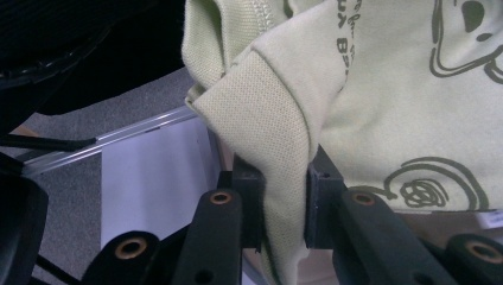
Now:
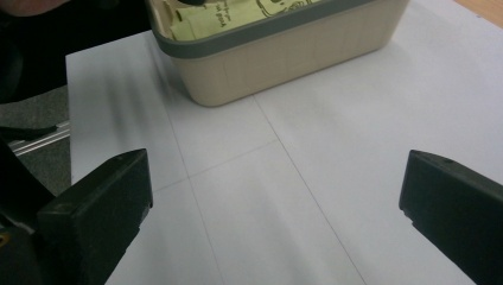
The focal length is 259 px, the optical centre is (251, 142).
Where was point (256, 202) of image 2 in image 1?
out of view
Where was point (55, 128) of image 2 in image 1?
[94, 141]
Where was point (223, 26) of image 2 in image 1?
hidden
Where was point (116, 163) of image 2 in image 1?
on the gripper
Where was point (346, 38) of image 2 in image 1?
out of view
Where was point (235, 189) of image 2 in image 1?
out of view
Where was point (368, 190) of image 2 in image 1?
out of view
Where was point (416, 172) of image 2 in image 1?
on the gripper
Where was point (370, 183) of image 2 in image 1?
out of view
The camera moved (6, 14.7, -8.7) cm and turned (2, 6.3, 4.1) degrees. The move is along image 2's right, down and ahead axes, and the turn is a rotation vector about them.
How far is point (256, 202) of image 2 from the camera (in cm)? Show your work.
Same point in image 1: out of view, so can't triangulate
Depth by eye ≈ 21.8 cm
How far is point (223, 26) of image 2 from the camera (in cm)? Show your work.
Same point in image 1: hidden, so can't triangulate
Depth by eye ≈ 29.6 cm
